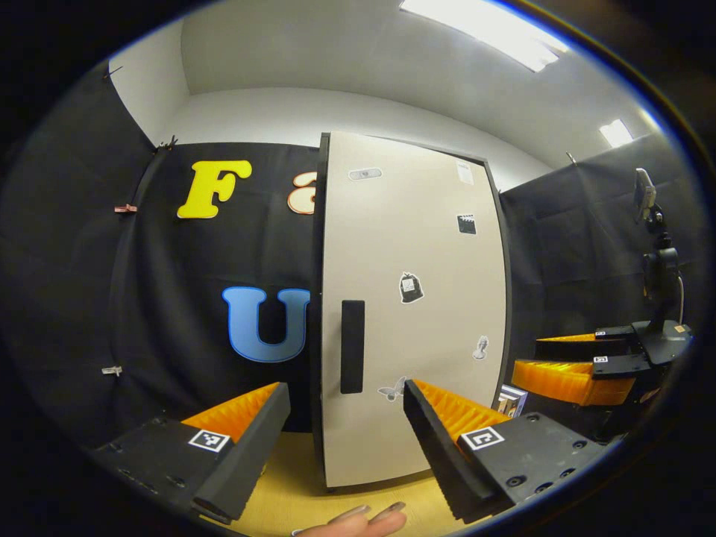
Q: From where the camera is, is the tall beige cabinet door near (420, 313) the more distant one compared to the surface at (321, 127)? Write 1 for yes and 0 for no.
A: 0
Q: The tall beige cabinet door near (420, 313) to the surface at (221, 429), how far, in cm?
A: 33.6 cm
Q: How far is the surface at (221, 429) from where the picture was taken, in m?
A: It's 0.073 m away.
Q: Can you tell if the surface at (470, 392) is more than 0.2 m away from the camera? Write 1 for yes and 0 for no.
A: 1
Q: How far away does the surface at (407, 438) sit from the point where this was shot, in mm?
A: I'd say 321 mm.
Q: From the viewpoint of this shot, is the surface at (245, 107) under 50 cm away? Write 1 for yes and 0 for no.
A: 0
